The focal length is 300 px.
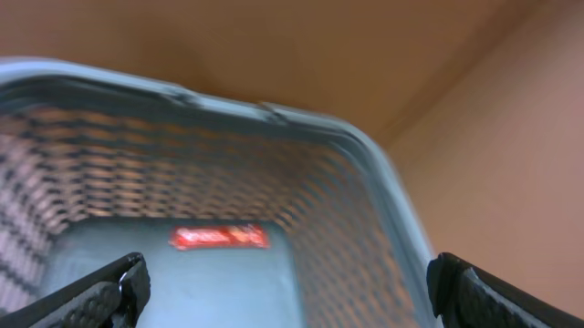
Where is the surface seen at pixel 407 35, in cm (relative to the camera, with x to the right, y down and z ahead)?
(16.8, -18.9, 43.2)

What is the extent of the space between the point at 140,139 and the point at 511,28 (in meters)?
0.563

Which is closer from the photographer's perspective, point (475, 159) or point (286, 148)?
point (286, 148)

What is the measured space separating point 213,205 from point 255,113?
18.5cm

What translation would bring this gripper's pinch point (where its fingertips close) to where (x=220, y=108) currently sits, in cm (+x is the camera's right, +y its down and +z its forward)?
(-7.6, -9.3, 22.0)

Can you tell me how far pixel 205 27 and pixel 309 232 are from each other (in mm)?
336

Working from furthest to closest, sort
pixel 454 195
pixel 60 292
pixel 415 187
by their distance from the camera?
pixel 415 187
pixel 454 195
pixel 60 292

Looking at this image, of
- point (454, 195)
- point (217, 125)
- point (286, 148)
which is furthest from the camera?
point (454, 195)

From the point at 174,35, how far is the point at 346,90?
27.4 centimetres

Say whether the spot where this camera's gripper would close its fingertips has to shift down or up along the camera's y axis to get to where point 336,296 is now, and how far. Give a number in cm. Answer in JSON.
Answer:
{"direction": "down", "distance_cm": 15.2}

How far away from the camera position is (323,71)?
1.486 feet

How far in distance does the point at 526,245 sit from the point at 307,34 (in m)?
0.483

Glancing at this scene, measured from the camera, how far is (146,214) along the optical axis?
0.430 metres

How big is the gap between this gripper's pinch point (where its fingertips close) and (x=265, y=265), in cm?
43.3

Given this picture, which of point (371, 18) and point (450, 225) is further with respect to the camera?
point (450, 225)

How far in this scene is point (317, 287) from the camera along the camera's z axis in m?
0.452

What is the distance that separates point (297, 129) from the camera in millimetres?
365

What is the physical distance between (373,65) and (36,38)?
0.436 meters

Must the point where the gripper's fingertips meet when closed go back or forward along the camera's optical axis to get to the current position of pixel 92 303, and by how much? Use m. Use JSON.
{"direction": "back", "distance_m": 0.025}

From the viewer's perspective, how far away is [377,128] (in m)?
0.595

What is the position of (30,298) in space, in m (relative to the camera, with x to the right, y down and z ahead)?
(-0.296, 0.151, 0.331)

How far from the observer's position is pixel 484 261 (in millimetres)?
531

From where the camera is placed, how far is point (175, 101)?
11.57 inches

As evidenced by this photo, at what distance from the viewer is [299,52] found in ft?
1.366

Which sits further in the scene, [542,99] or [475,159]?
[475,159]

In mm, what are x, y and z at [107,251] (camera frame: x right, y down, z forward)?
(-257, 121, 407)

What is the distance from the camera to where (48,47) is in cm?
33.7
